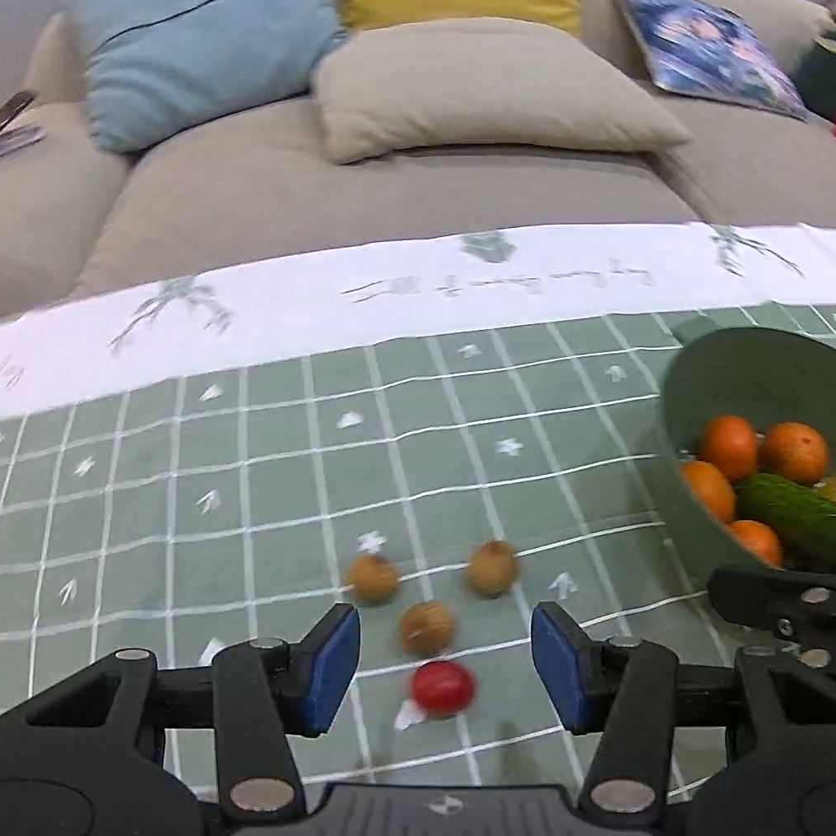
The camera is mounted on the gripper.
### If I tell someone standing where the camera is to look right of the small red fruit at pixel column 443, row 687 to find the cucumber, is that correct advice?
yes

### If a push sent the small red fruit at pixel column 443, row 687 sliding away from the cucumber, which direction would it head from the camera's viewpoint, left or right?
left

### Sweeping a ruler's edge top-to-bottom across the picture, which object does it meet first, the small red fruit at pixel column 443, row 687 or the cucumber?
the cucumber

